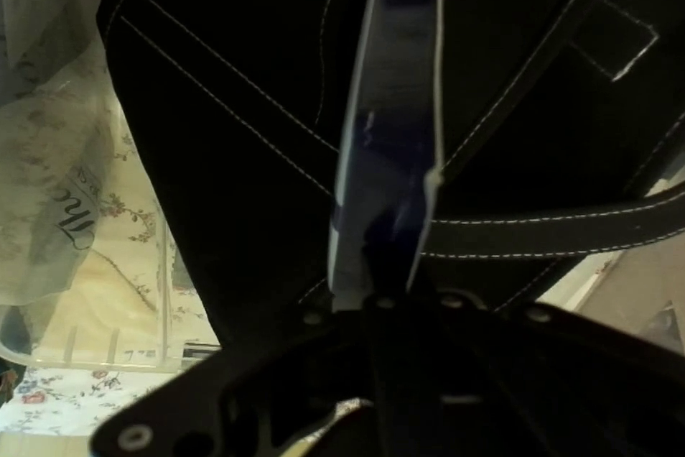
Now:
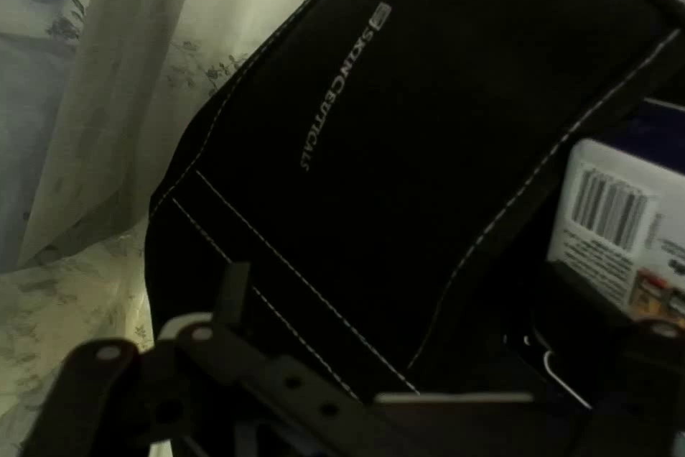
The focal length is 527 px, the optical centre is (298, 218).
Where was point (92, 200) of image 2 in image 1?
[47, 14]
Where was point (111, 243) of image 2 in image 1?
[77, 65]
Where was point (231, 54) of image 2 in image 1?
out of view
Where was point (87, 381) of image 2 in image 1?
on the gripper
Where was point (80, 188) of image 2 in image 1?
[34, 2]
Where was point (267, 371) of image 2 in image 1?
on the gripper
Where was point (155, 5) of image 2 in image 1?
out of view
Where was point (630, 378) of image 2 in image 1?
on the gripper
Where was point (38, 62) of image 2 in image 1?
out of view
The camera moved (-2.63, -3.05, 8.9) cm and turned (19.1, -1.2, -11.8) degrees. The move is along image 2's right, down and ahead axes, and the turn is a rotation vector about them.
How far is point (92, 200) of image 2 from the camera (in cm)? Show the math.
Same point in image 1: (47, 14)
Lens distortion: small
Corrected for the turn = (47, 14) rotated by (-19.1, 1.2, 11.8) degrees = (105, 158)
Shift in y = 158 − 200 = -42 px
Pixels from centre = 158 − 218 = -60 px
Depth = (focal length × move down − pixels from centre × move ahead) / shift = (527 × (-3.05) − (-60) × 8.9) / (-42) = (-1607.35 − (-534)) / (-42) = -1073.35 / (-42) = 25.6 cm
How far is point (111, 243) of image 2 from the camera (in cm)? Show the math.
Same point in image 1: (77, 65)
Lens distortion: small
Corrected for the turn = (77, 65) rotated by (-19.1, 1.2, 11.8) degrees = (117, 206)
Shift in y = 206 − 243 = -37 px
Pixels from centre = 206 − 218 = -12 px
Depth = (focal length × move down − pixels from centre × move ahead) / shift = (527 × (-3.05) − (-12) × 8.9) / (-37) = (-1607.35 − (-106.8)) / (-37) = -1500.55 / (-37) = 40.6 cm
